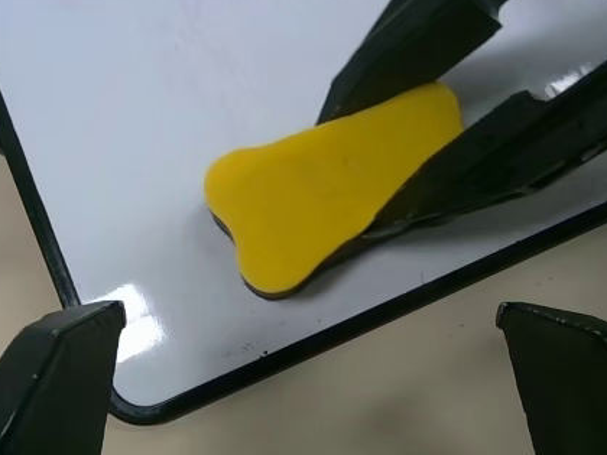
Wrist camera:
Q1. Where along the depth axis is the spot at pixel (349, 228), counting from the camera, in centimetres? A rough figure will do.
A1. 14 cm

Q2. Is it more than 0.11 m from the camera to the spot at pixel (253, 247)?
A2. yes

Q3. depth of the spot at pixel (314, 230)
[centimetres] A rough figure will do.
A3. 14 cm

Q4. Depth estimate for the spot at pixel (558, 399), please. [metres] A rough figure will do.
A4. 0.09 m

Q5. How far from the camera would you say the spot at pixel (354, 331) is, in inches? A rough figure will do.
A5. 6 in

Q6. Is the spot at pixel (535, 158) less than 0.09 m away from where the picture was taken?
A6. no

